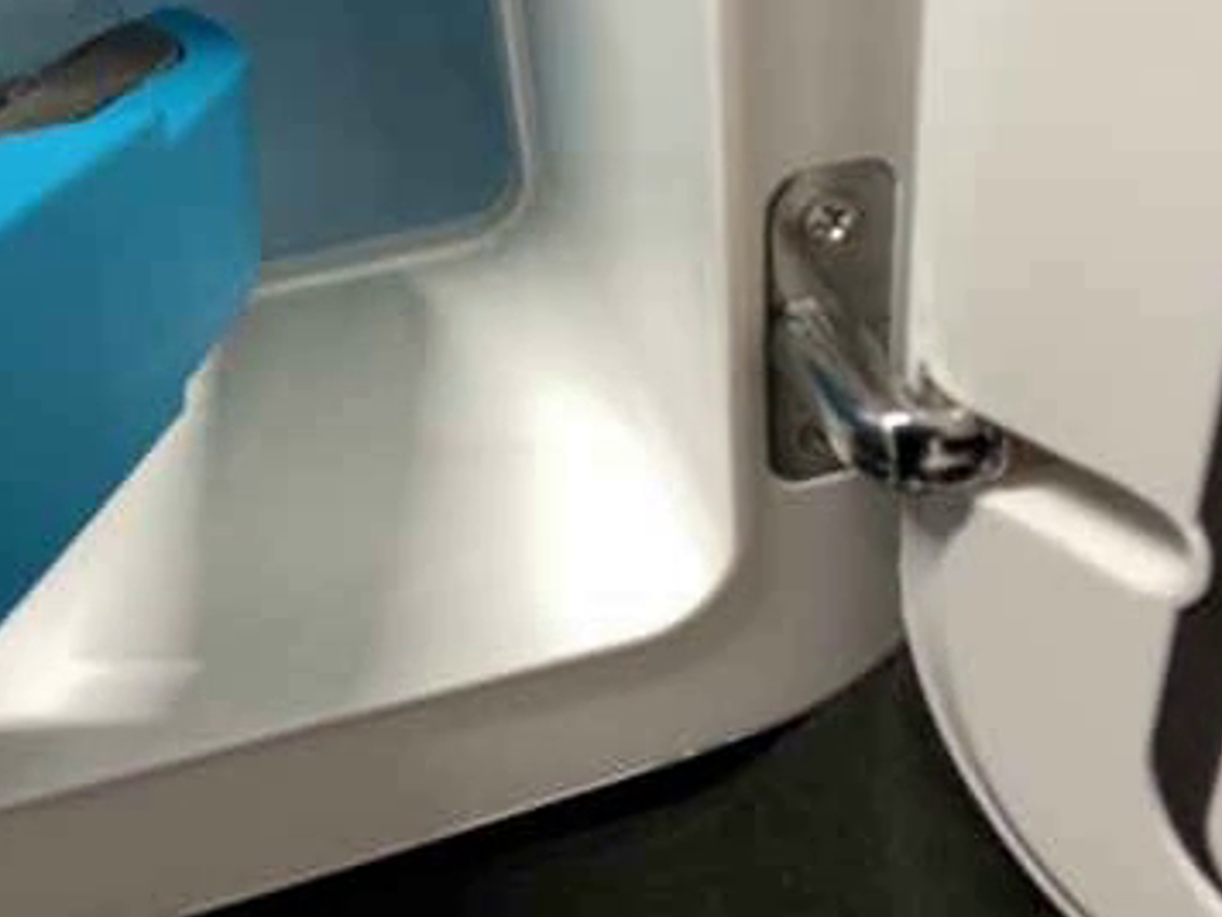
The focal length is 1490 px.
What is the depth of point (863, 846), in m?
0.157
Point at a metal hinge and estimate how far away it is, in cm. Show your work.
Pixel: (866, 417)
Edges: (889, 166), (889, 485)
Span in pixels = 485 - 166 = 319 px
Real span: about 2.7 cm
Distance = focal length * real span / span in pixels = 1490 * 2.7 / 319 = 12.6 cm
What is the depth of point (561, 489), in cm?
17.2
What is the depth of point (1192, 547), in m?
0.111
